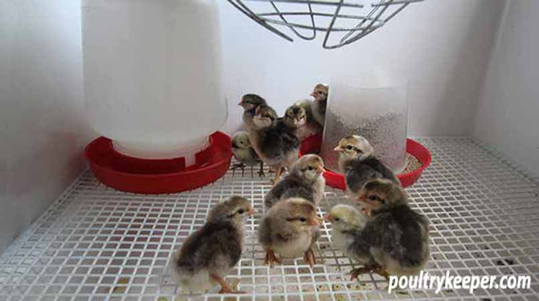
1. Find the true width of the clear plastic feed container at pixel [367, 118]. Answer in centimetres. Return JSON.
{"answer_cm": 13}
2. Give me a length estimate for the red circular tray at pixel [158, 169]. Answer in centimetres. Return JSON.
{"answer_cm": 19}
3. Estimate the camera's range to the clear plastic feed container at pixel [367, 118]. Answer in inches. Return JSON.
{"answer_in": 30}
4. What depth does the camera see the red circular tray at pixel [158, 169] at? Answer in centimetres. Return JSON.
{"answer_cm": 72}
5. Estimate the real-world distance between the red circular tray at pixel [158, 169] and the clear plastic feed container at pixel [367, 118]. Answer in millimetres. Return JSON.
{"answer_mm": 311}
